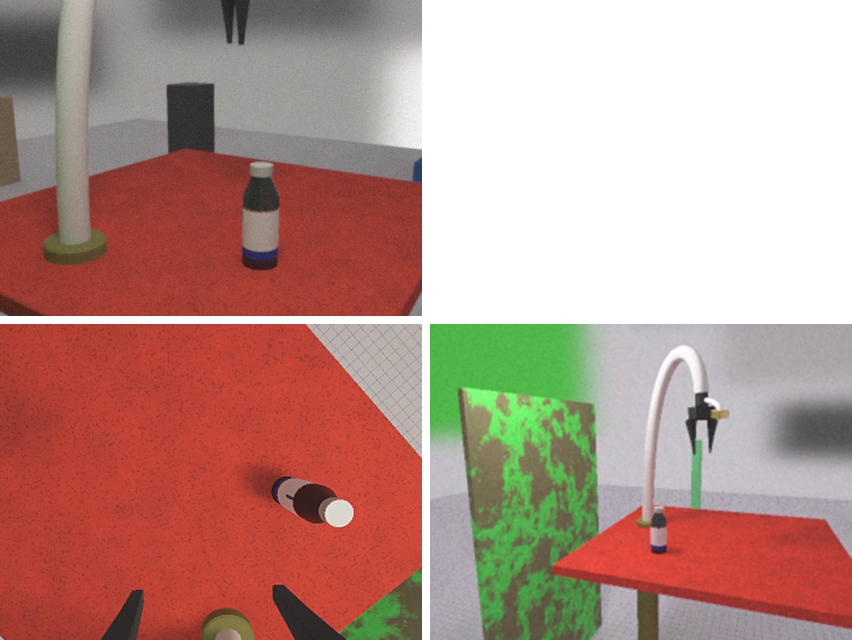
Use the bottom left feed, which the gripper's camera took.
how far till the fingertips are even with the bottle
(A) 0.294m
(B) 0.177m
(B) 0.177m
Check: the bottle lies to the left of the end effector?
(A) No
(B) Yes
(A) No
